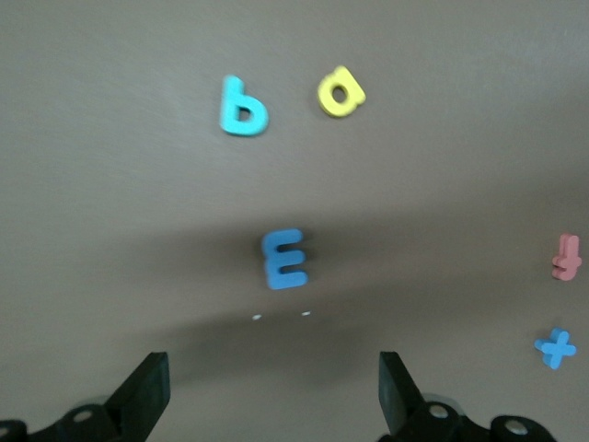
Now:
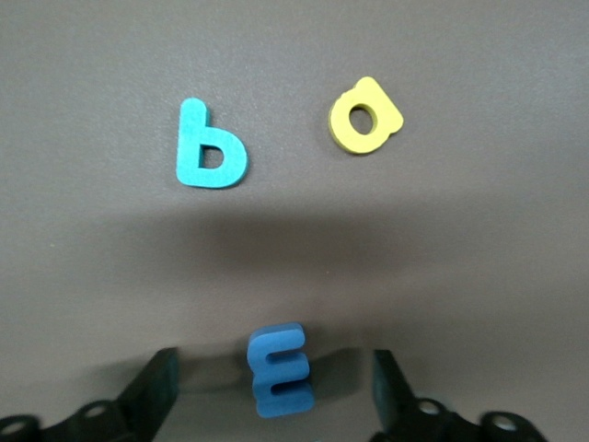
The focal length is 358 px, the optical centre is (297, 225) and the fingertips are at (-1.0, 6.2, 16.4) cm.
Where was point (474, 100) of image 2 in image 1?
[411, 86]
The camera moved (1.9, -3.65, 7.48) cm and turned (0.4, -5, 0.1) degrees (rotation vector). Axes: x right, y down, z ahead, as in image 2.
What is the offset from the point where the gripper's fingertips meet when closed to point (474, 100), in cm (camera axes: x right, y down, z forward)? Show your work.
Match in image 1: (411, 86)
Lens distortion: small
Corrected for the turn = (411, 86) rotated by (-0.4, 5, -0.1) degrees = (446, 84)
Disparity in x = 446 - 474 = -28 px
Pixels from centre = 446 - 297 = 149 px
Depth = (focal length * move right - pixels from centre * move ahead) / disparity = (358 * 1.9 - 149 * 7.48) / (-28) = (680.2 - 1114.52) / (-28) = -434.32 / (-28) = 15.5 cm
Right of the camera = (x - centre x) * depth / focal length = (474 - 297) * 15.5 / 358 = 7.7 cm
Down from the camera = (y - centre y) * depth / focal length = (100 - 225) * 15.5 / 358 = -5.4 cm
From the fingertips = (right, down, depth) - fingertips = (7.7, -5.4, 15.5) - (-1.0, 6.2, 16.4) = (8.7, -11.6, -0.9) cm
Between the fingers? no
